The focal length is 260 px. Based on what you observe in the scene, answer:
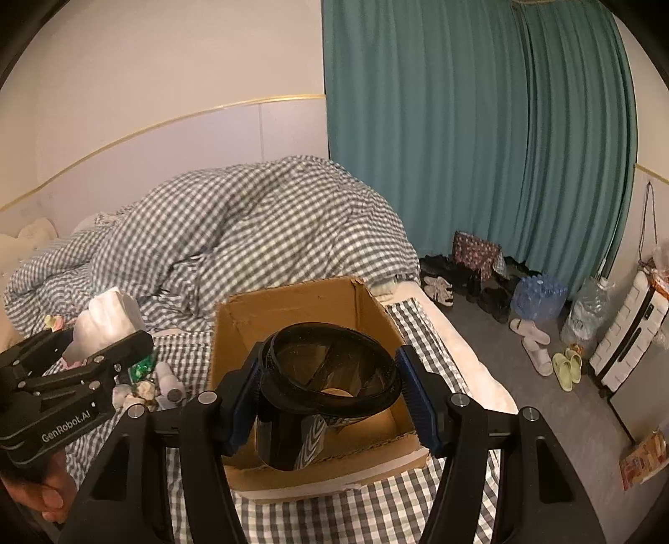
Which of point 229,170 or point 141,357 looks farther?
point 229,170

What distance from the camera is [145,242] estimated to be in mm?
431

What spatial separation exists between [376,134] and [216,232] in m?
1.121

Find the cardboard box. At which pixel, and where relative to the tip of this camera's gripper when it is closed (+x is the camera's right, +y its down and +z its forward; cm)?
(301, 301), offset (-5.2, -0.5, 27.1)

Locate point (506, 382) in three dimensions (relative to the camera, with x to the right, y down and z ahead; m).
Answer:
(0.801, 0.474, 0.944)

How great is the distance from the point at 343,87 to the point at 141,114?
1078mm

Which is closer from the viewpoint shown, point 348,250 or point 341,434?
point 341,434

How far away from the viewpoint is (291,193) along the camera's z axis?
0.534 meters

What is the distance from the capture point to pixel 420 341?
0.446 m

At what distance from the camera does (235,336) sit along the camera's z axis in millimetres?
381

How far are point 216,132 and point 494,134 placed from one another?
1.715m

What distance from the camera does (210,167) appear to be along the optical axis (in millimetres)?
1100

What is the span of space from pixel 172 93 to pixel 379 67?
108.6 cm

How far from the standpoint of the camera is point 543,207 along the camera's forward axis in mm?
1424

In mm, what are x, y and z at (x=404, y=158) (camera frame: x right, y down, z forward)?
(402, -705, 1338)

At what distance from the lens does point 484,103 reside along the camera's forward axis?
46.13 inches

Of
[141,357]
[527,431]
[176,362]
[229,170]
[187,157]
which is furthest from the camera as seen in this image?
[187,157]

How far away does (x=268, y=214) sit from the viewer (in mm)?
516

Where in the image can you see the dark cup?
[322,389]
